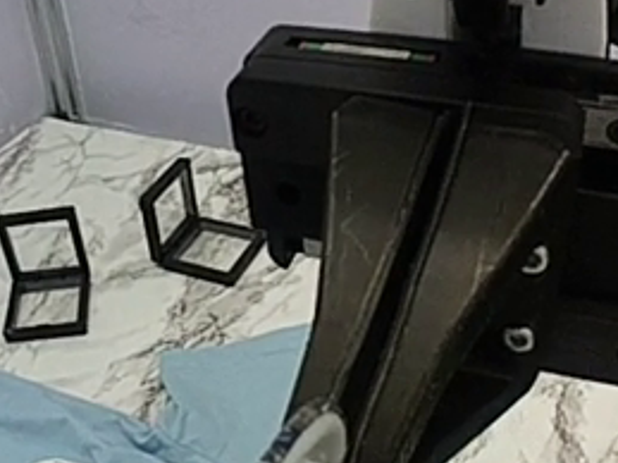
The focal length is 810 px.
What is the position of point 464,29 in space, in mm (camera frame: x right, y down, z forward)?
(33, -41, 164)

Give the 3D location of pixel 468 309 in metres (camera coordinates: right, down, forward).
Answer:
(0.025, 0.012, 0.126)

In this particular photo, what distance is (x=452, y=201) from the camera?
0.445ft

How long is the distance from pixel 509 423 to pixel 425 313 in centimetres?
44.4

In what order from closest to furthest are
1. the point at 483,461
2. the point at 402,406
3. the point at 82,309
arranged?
the point at 402,406, the point at 483,461, the point at 82,309

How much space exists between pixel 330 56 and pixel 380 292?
0.059 metres

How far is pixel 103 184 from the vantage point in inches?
31.64

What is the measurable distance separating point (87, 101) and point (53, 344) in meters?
0.452

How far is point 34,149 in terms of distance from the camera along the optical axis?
0.874 metres

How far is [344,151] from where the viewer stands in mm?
146

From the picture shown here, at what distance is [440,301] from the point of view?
0.418ft

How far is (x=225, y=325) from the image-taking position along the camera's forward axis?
632 millimetres

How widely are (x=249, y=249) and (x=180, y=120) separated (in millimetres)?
295

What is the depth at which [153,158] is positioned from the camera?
84.1cm

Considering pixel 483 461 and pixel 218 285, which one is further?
pixel 218 285

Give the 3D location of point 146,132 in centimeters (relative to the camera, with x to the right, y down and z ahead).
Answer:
(-19.9, -12.1, 96.7)

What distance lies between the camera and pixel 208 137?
93.1 cm

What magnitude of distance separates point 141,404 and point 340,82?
0.458 metres

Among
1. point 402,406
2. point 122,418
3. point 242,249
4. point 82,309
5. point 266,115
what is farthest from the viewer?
point 242,249

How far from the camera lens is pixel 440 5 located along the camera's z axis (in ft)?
0.536

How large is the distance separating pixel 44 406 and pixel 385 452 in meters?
0.498

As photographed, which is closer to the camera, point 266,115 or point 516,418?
point 266,115

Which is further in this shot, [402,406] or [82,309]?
[82,309]
